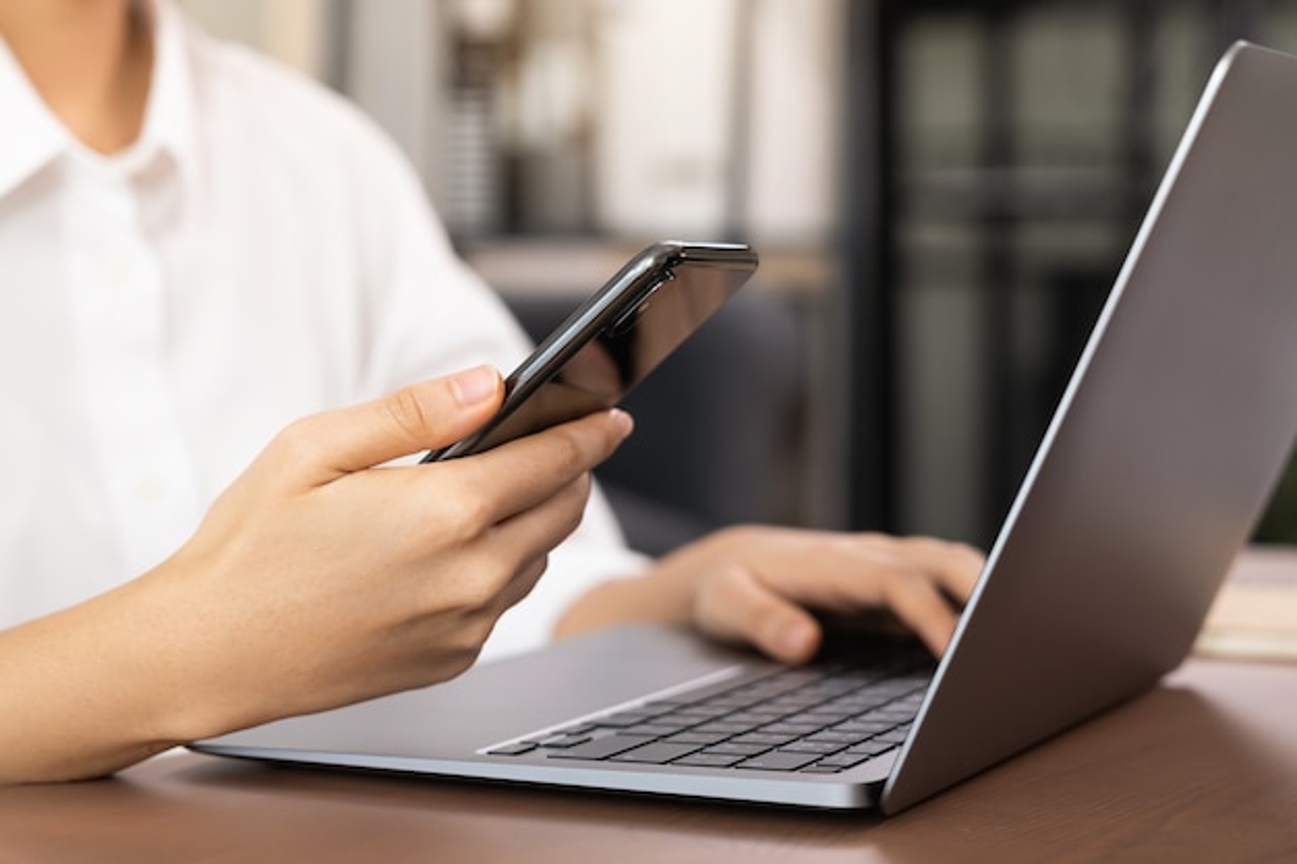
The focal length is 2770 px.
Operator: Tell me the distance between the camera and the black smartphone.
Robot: Roughly 95.6 cm.
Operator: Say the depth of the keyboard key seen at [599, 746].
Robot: Somewhere near 99.4 cm.
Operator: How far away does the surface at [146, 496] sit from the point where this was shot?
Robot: 153.1 cm or so.
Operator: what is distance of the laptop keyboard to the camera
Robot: Looks like 103.7 cm.
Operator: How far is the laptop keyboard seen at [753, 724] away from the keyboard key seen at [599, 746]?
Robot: Looks like 7.1 cm.
